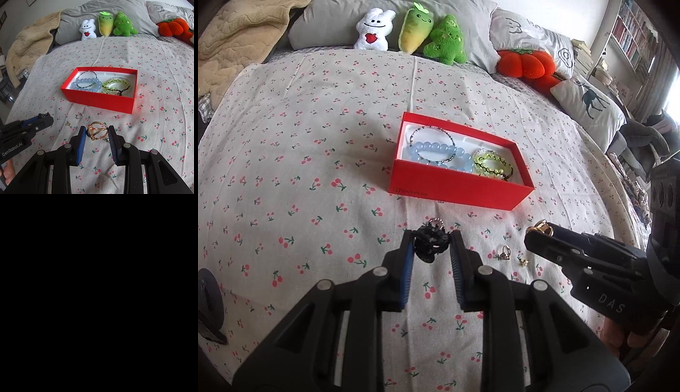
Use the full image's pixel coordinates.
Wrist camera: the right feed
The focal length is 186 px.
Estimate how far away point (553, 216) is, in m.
0.245
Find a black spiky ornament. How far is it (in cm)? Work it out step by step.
Position in the image: (429, 247)
Edges: (421, 225), (438, 254)
Apparent size = sqrt((438 - 421)**2 + (254 - 225)**2) = 34 px
True size ~ 2.1 cm
Distance = focal length * true size / apparent size = 186 * 2.1 / 34 = 11.5 cm
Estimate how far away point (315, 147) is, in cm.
20.1
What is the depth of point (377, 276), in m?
0.074
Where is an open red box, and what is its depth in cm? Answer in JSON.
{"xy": [459, 192], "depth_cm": 19.9}
